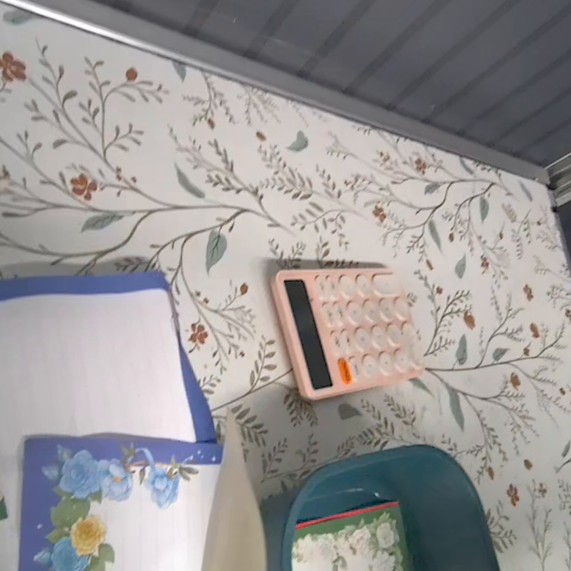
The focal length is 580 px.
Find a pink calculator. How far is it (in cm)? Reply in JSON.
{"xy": [349, 327], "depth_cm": 41.7}
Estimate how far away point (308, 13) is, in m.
0.451
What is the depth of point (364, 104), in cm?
54.6
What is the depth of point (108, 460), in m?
0.304
